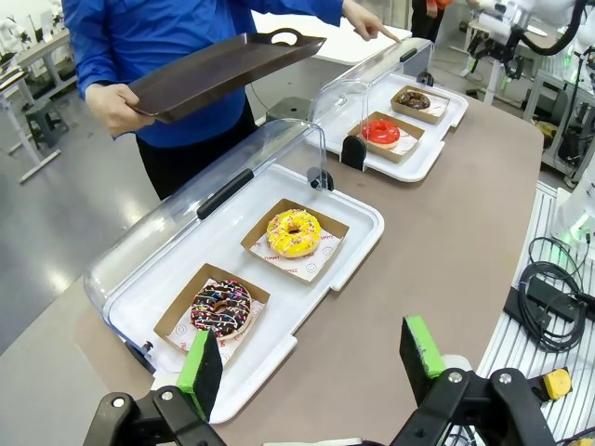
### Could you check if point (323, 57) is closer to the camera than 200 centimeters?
yes

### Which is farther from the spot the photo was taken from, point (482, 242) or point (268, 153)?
The farther one is point (482, 242).

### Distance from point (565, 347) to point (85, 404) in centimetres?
They're about 171.8 centimeters apart.

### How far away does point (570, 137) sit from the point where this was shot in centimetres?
The depth is 180.3 centimeters.

